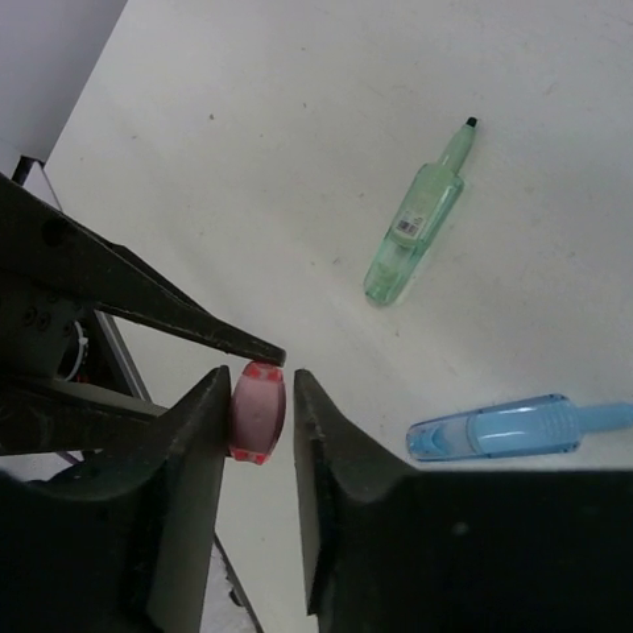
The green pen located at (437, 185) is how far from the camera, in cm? 28.7 centimeters.
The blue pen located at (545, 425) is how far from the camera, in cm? 23.6 centimeters.
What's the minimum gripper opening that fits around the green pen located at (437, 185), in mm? Around 26 millimeters, I'd say.
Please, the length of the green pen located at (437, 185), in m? It's 0.114 meters long.
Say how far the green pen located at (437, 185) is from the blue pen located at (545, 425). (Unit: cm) Straight line: 13.9 centimeters.
